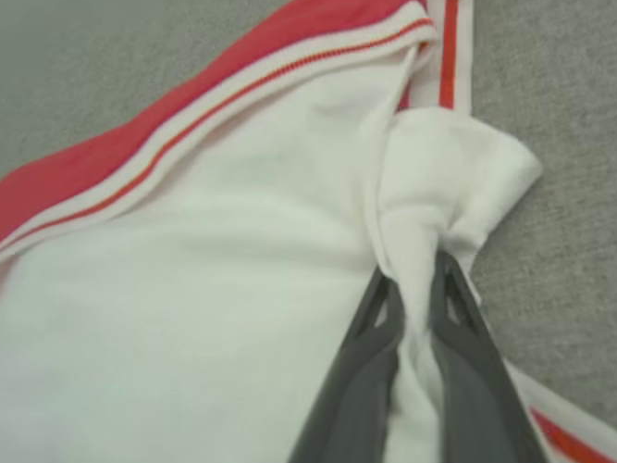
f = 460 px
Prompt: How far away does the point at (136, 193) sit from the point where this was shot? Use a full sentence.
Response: From the lens, the point at (136, 193) is about 13.4 cm away.

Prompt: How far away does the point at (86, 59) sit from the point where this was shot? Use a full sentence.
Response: From the lens, the point at (86, 59) is about 23.8 cm away.

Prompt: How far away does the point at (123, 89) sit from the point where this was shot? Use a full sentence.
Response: From the lens, the point at (123, 89) is about 20.0 cm away.

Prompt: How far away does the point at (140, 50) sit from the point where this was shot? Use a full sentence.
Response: From the lens, the point at (140, 50) is about 21.2 cm away.

